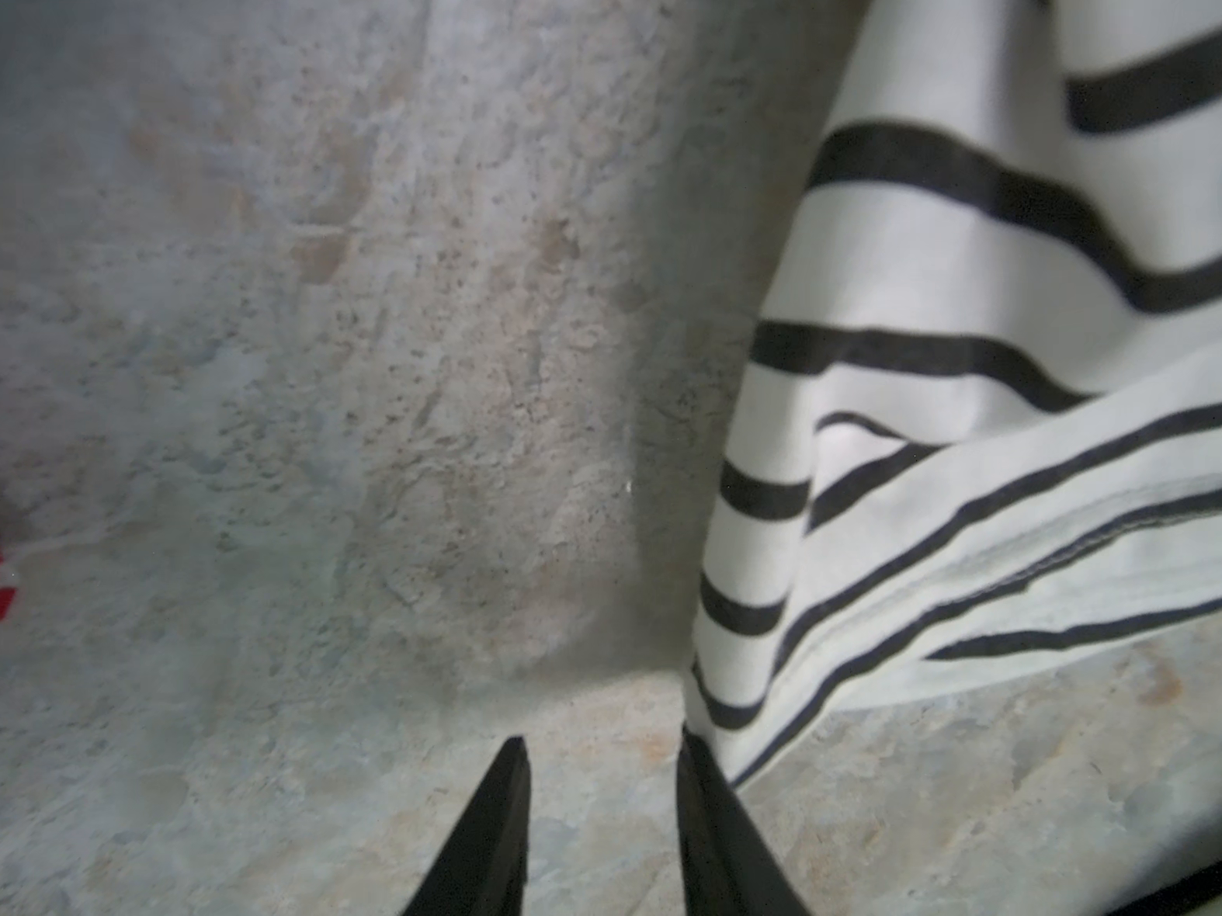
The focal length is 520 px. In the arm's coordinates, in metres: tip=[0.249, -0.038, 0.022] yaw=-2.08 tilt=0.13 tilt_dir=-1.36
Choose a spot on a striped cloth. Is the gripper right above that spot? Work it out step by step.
Striped cloth: pixel (1043, 503)
Going straight down, the gripper lands at: (588, 676)
Gap right in the picture ≈ 0.090 m
Gap up in the picture ≈ 0.036 m
Picture right, in the arm's axes = (cos(yaw), sin(yaw)) = (cos(-2.08), sin(-2.08)) = (-0.487, -0.873)
Picture up, in the arm's axes = (-sin(yaw), cos(yaw)) = (0.873, -0.487)
Move = gap right · picture right + gap up · picture up = 0.090 · (-0.487, -0.873) + 0.036 · (0.873, -0.487) = (-0.012, -0.096) m
Target = tip + move = (0.249, -0.038) + (-0.012, -0.096) = (0.237, -0.134) m
Length of the move = √((-0.012)² + (-0.096)²) = 0.097 m
Lined up (within 0.02 m)? 0.097 ≥ 0.02, so no
